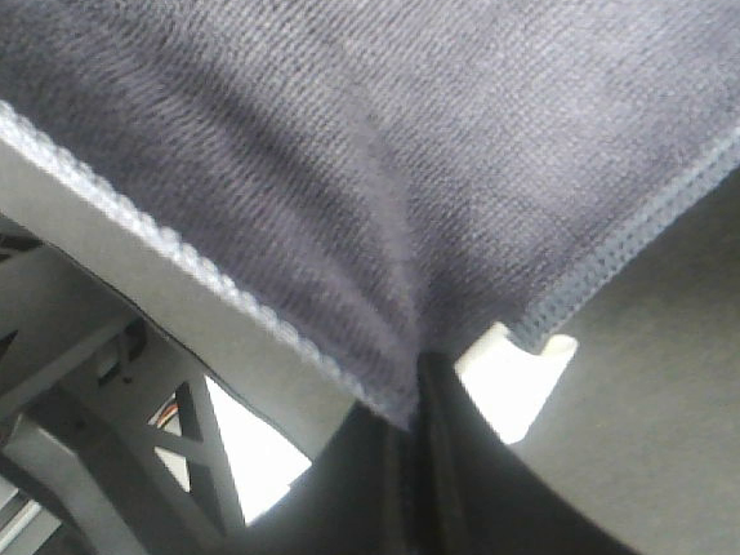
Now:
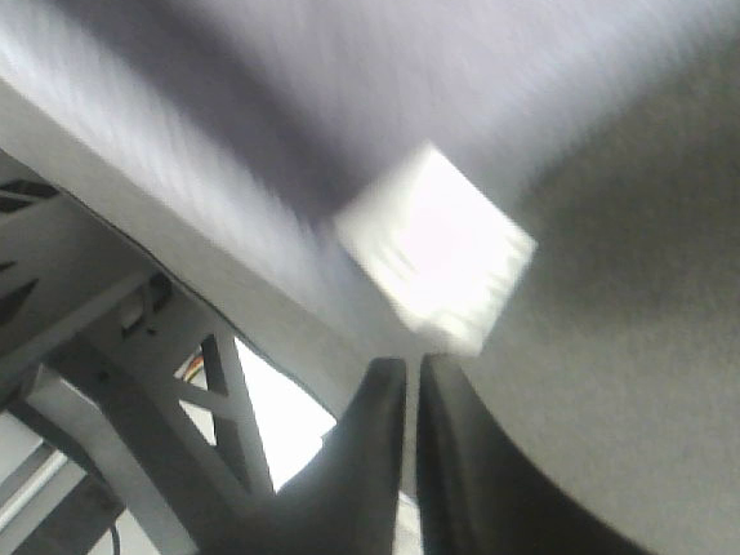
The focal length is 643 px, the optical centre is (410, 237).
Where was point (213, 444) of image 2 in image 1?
[187, 490]
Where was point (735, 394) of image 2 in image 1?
[650, 419]
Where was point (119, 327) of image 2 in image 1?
[95, 376]
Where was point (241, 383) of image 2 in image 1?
[215, 430]
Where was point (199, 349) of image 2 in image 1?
[173, 396]
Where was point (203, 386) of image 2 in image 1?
[176, 433]
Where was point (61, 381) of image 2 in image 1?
[39, 431]
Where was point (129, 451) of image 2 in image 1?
[105, 498]
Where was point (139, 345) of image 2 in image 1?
[115, 394]
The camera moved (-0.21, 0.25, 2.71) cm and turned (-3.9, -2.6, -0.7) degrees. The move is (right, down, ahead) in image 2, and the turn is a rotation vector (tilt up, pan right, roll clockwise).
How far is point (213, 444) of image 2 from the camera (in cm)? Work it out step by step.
In image 1: (187, 490)
Lens distortion: small
Without the rotation = (187, 490) rotated by (3.9, 2.6, 0.7) degrees = (221, 435)
Shift in y = 435 - 444 = -9 px, too small to triangulate
Depth by eye ≈ 41.4 cm
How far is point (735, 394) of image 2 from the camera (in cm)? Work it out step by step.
In image 1: (650, 419)
Lens distortion: small
Without the rotation = (650, 419) rotated by (3.9, 2.6, 0.7) degrees = (677, 378)
Shift in x = 677 - 735 = -58 px
Pixels from centre = 677 - 410 = 267 px
Depth = (focal length × move right - pixels from centre × move ahead) / shift = (643 × (-0.21) - 267 × 2.71) / (-58) = (-135.03 - 723.57) / (-58) = -858.6 / (-58) = 14.8 cm
